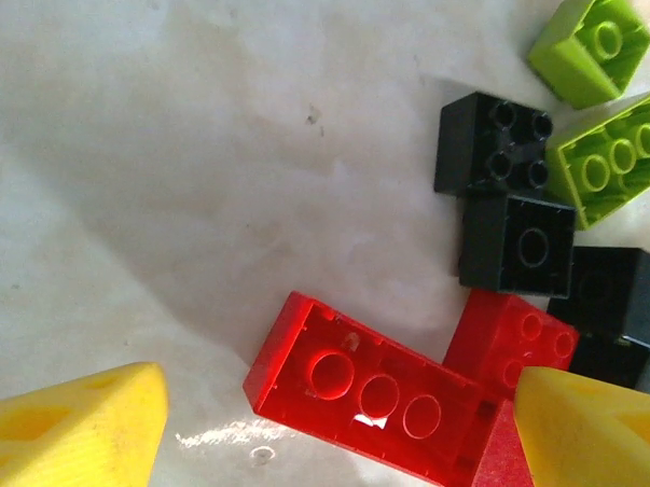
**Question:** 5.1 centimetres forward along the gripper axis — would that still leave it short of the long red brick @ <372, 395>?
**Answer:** No

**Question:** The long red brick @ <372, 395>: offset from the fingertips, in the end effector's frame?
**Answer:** Right: 0.9 centimetres, then down: 2.6 centimetres, then forward: 2.2 centimetres

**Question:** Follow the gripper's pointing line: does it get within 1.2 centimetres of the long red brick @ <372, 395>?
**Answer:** No

